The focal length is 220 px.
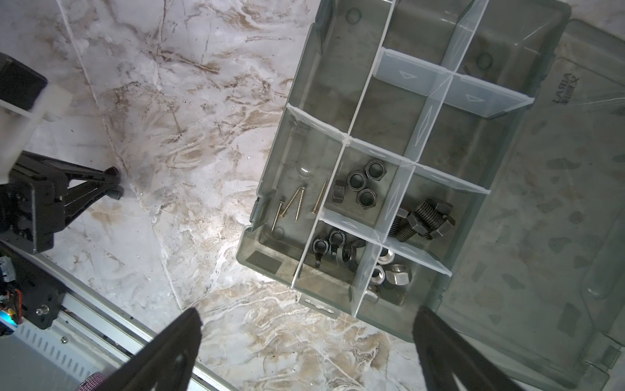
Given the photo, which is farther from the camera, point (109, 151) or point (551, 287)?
point (109, 151)

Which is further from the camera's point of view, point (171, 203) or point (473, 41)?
point (171, 203)

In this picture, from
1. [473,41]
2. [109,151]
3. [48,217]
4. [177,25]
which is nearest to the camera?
[48,217]

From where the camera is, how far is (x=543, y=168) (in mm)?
226

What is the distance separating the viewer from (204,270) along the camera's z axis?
0.287 meters

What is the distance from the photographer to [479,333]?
24.8 cm

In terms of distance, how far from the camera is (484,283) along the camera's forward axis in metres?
0.243

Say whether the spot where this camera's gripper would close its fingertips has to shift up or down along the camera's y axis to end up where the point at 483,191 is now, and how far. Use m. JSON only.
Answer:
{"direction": "up", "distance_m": 0.053}

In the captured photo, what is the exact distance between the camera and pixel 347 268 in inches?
10.24

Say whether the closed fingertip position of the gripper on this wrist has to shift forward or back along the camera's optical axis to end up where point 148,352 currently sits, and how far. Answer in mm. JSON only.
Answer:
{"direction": "back", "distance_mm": 25}

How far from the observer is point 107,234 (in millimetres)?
301

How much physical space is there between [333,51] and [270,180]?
0.150 meters

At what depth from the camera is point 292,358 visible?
0.925ft

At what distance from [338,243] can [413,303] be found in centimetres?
10.9

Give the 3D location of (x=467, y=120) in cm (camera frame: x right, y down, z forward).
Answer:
(16.6, -7.3, 23.0)

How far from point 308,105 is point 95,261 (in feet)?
1.165

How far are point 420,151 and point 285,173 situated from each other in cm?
14.4

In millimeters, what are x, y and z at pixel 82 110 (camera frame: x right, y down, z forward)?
(-298, -104, 289)

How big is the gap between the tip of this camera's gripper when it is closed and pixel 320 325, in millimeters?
206

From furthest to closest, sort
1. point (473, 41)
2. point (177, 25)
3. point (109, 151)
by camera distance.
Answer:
point (109, 151) → point (177, 25) → point (473, 41)

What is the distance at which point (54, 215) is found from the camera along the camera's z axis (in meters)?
0.199

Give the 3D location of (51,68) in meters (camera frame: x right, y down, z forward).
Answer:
(-0.339, -0.155, 0.289)

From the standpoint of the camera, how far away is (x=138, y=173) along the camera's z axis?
0.287 m

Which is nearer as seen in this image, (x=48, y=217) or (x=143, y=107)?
(x=48, y=217)

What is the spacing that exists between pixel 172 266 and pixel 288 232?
0.165 metres

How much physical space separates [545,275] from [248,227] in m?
0.318

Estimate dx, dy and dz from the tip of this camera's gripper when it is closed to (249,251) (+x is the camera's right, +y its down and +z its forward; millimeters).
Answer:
(-64, 8, 149)
